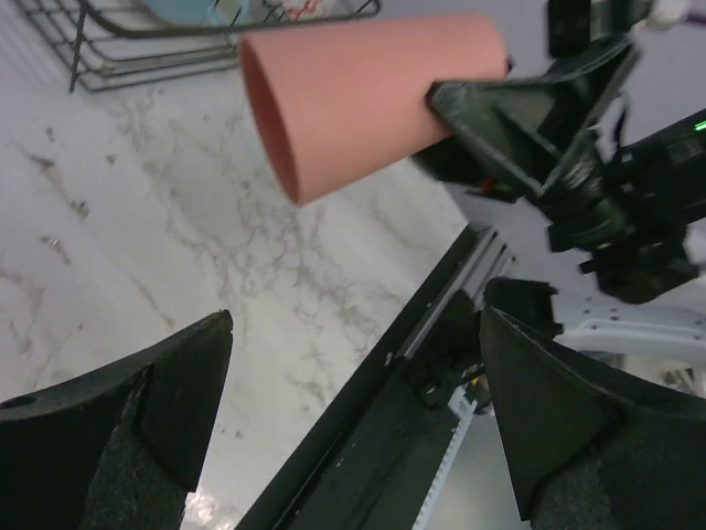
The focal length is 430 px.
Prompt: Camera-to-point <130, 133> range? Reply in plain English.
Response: Somewhere near 15.5 in.

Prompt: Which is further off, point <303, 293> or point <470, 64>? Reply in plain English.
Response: Point <303, 293>, I'd say.

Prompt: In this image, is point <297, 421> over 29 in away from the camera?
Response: No

